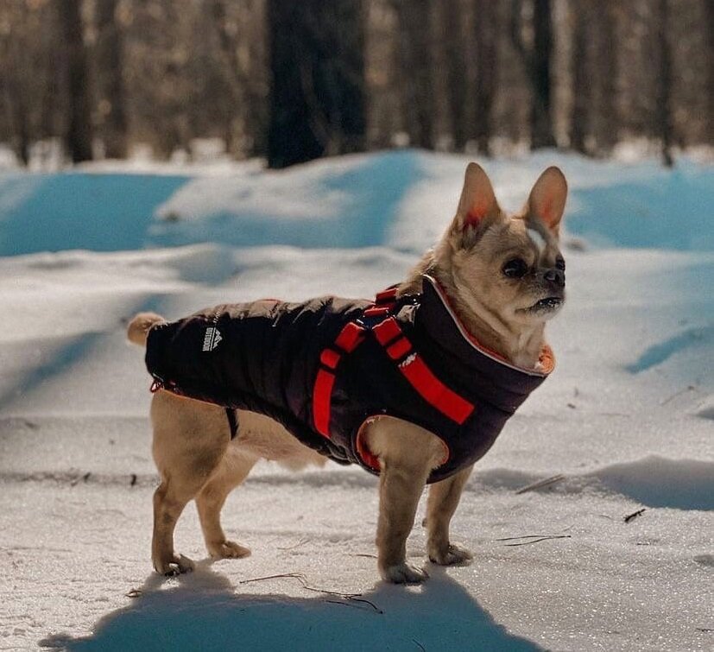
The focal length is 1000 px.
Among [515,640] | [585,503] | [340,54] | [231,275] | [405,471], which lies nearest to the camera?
[515,640]

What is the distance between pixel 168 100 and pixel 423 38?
9.58 meters

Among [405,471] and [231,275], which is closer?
[405,471]

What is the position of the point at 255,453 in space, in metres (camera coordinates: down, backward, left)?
(0.46, -3.61, 0.37)

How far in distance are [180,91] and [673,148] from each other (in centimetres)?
1174

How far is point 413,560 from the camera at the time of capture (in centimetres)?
339

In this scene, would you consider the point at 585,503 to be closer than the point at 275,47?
Yes

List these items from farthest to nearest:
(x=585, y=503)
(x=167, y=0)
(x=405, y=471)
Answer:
1. (x=167, y=0)
2. (x=585, y=503)
3. (x=405, y=471)

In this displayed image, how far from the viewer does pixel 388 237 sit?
7312 mm

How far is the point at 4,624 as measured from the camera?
110 inches

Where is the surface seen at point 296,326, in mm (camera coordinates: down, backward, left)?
(0, -3227, 196)

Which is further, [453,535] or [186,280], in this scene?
[186,280]

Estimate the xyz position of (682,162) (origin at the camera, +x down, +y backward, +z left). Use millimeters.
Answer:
(-2009, -12273, -4007)

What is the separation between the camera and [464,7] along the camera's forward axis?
64.9 ft

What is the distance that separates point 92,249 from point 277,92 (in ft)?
10.8

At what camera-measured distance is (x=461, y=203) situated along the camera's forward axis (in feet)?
10.9

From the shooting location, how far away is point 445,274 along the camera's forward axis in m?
3.29

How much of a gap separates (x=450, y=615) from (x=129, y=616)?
0.91m

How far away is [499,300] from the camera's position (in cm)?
318

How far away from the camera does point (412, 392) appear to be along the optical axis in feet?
9.83

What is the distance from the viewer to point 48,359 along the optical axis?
5145 millimetres

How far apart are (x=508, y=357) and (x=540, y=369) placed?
12 cm

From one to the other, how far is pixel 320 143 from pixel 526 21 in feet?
40.4
